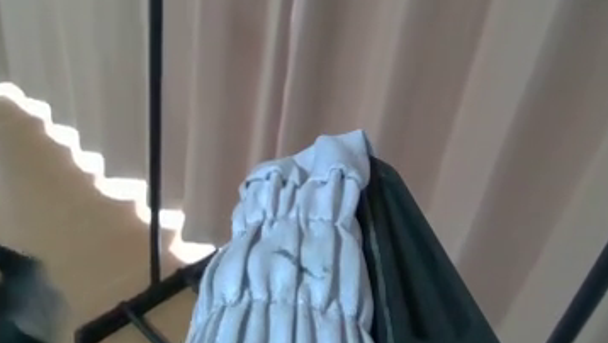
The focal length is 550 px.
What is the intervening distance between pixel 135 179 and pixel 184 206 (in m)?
0.177

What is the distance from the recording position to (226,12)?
91.0 centimetres

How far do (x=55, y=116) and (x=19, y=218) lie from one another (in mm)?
291

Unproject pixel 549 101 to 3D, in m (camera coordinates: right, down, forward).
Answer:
(0.315, -0.089, 0.717)

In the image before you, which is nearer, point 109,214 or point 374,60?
point 374,60

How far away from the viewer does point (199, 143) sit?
1.099 metres

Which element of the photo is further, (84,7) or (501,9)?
(84,7)

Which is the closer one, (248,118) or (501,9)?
(501,9)

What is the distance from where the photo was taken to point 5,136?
1.556 metres

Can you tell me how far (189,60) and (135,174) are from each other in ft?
1.230

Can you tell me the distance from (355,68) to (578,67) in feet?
1.040

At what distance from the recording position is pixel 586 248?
77.3 centimetres

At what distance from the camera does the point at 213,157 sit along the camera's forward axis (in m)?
1.110

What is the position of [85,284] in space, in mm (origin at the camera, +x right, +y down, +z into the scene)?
(-473, 246, 1187)

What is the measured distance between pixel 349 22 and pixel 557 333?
504mm

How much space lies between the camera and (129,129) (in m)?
1.242

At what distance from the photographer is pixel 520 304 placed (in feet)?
2.845

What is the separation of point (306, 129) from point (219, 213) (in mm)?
359

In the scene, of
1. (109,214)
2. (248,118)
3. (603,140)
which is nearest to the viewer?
(603,140)

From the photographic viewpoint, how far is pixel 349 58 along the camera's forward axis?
2.818 ft

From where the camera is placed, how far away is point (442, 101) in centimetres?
78.2

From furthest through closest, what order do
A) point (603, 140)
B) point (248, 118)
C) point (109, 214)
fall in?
1. point (109, 214)
2. point (248, 118)
3. point (603, 140)

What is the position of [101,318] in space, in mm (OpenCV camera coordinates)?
(-415, 302, 1118)
